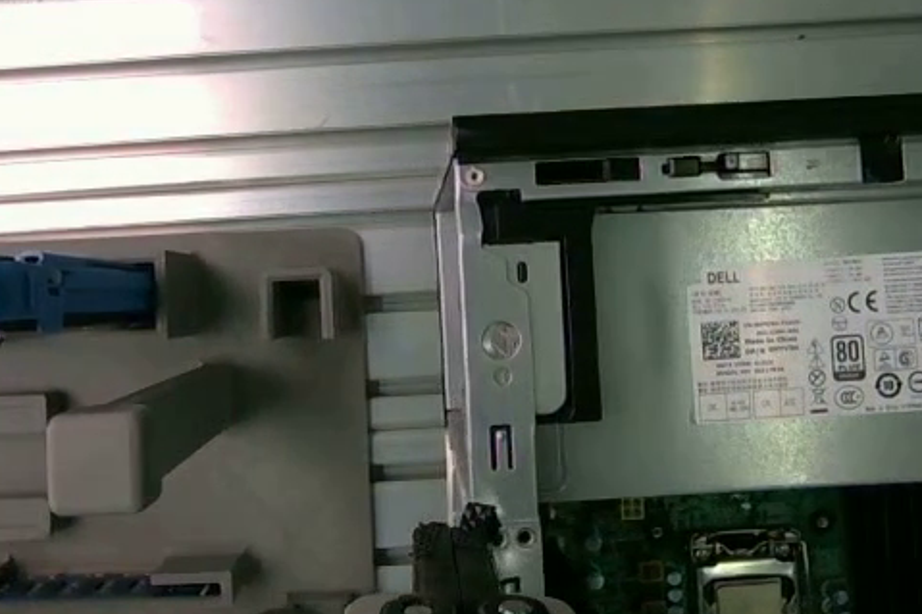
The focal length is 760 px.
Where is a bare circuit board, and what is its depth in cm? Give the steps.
Location: (749, 566)
Edges: (585, 596), (850, 584)
Span in pixels = √((850 − 585)² + (596 − 584)²) = 265 px
True span ≈ 11.9 cm
Depth = focal length × true span ÷ span in pixels = 760 × 11.9 ÷ 265 = 34.1 cm
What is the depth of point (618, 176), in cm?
19.4
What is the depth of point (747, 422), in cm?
20.1
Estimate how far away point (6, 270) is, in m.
0.204
